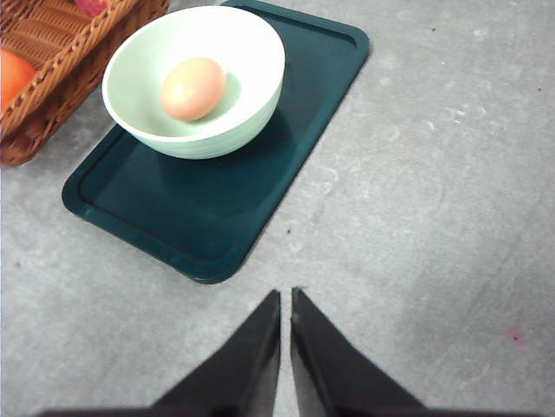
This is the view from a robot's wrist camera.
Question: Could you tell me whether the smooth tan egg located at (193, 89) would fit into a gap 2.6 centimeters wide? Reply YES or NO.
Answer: NO

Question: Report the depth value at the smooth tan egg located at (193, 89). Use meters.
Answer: 0.300 meters

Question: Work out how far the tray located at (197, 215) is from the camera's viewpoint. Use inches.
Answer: 11.7 inches

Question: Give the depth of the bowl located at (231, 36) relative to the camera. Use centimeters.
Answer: 32.4 centimeters

